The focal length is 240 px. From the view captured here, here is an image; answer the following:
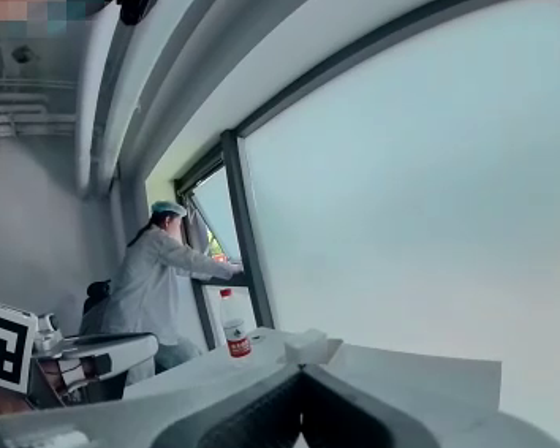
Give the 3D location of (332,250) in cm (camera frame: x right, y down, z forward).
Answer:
(23.9, 12.1, 105.4)

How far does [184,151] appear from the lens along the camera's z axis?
153.5 centimetres

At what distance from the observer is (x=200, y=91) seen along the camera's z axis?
107.1cm

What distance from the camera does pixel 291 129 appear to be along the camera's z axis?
1173 millimetres

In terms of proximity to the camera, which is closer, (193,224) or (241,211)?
(241,211)

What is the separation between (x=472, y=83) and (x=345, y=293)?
95.6cm

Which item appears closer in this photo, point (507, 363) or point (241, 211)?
point (507, 363)

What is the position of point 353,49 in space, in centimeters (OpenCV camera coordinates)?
(26.9, -68.4, 80.0)

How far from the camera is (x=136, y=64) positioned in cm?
90.0

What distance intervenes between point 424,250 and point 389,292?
0.222 meters

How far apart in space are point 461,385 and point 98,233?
315.4cm

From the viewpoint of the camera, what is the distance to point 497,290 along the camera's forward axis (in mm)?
567

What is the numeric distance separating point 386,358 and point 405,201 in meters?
0.549

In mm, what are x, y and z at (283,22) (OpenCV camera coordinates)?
(-1, -660, 667)

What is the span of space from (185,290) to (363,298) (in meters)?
1.589

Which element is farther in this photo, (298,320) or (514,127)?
(298,320)

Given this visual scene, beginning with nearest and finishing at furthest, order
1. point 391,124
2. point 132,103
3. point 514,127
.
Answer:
point 514,127 → point 391,124 → point 132,103

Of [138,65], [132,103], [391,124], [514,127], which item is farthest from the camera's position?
[132,103]

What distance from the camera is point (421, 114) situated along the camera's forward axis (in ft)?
2.359

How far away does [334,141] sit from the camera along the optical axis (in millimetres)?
998

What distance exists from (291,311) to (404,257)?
73.2 cm

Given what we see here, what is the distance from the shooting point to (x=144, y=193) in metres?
1.944

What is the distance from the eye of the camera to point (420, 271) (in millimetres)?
767
